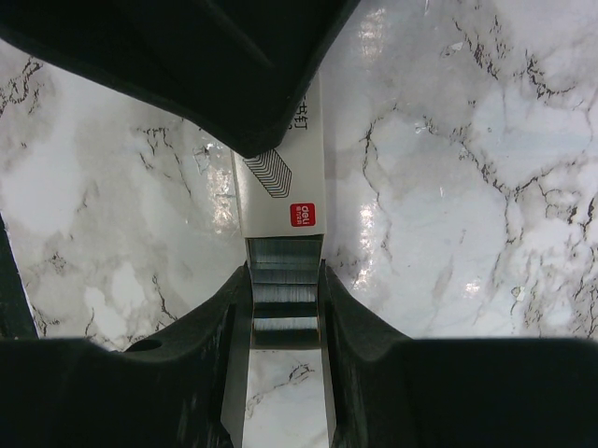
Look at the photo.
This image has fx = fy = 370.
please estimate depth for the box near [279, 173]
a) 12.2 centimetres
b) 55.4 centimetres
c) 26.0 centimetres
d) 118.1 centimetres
a
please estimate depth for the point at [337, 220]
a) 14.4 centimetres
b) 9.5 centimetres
a
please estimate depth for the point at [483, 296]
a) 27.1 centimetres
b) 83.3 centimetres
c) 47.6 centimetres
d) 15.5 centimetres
d
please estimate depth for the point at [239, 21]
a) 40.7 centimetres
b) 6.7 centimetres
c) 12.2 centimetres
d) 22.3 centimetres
b
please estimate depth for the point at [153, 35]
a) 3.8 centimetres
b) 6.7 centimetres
b
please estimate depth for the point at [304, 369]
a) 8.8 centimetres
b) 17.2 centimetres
b
